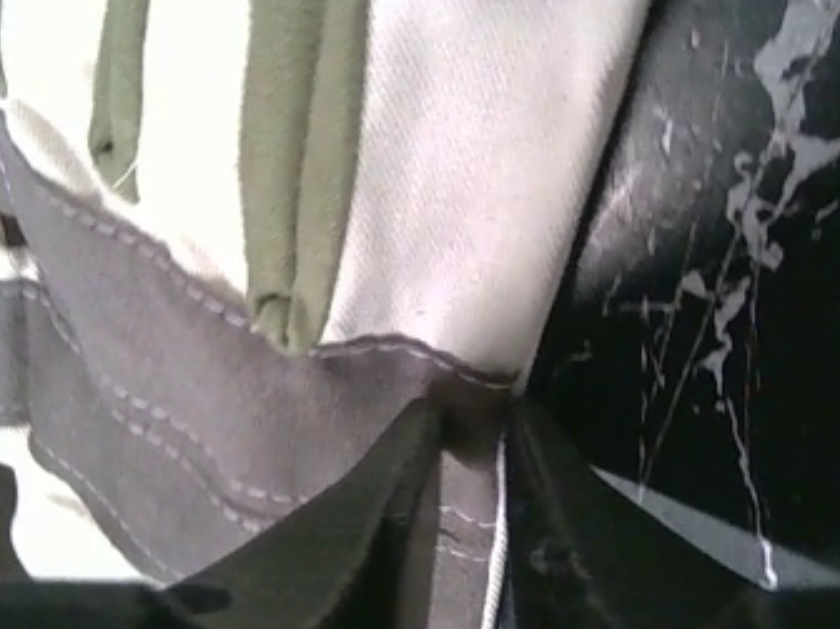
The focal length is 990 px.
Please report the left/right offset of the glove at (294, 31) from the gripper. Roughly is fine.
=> 21mm left
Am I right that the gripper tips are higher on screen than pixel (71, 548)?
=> yes
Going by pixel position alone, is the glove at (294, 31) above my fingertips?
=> yes
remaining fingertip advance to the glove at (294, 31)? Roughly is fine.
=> approximately 17mm
